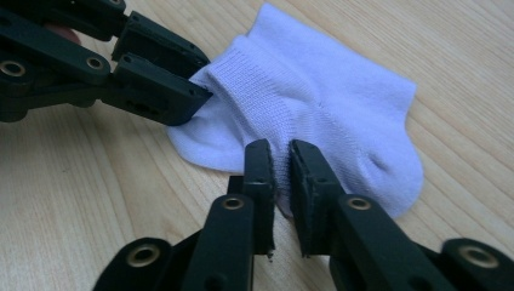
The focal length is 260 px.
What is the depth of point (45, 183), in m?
0.12
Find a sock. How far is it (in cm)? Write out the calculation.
Pixel: (298, 90)
Edge pixels: (202, 68), (421, 187)
Span in pixels = sqrt((421 - 202)^2 + (187 - 68)^2) = 249 px
Physical span: about 9.6 cm
Distance = focal length * physical span / span in pixels = 260 * 9.6 / 249 = 10.0 cm
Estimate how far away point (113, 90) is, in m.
0.10
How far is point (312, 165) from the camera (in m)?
0.08
